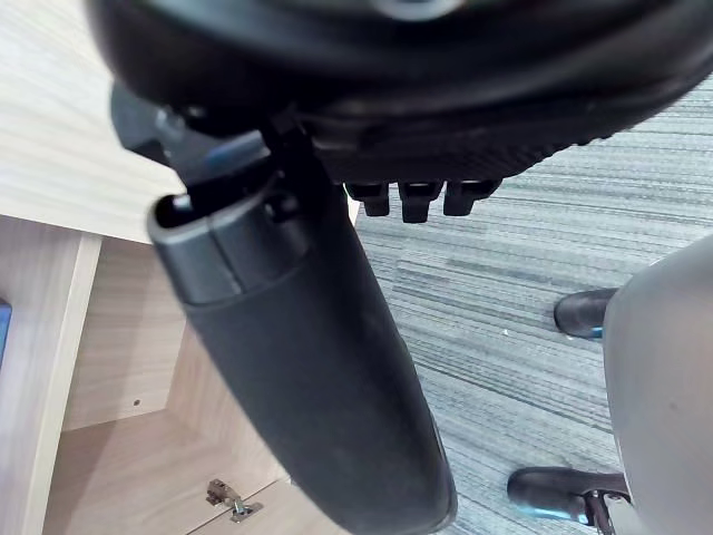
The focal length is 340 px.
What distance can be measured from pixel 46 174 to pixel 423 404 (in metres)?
0.331

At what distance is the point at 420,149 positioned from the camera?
0.057 metres

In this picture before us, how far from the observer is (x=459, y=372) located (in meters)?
0.594

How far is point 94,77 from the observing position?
0.267m

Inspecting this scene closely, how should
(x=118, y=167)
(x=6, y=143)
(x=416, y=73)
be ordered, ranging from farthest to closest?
(x=118, y=167), (x=6, y=143), (x=416, y=73)

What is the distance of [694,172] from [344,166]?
2.120 feet

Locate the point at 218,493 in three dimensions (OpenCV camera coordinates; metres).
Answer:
(-0.253, 0.386, 0.585)

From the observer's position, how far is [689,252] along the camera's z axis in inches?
7.49

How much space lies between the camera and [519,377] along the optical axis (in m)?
0.551

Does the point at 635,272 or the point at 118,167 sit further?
the point at 635,272

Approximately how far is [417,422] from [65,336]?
379mm

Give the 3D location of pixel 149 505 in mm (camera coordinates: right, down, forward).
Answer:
(-333, 364, 519)

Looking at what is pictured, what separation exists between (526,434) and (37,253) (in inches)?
26.98

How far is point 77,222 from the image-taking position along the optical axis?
0.930 feet

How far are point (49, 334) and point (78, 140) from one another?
0.611ft

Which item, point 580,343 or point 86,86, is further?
point 580,343

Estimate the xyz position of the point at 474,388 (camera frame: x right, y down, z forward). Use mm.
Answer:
(190, 202, 581)

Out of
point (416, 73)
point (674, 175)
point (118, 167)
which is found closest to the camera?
point (416, 73)

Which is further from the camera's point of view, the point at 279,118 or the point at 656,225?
the point at 656,225

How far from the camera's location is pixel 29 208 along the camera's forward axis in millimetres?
255

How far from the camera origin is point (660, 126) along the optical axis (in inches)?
19.83

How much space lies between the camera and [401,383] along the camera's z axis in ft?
0.239

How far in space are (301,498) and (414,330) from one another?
392 millimetres
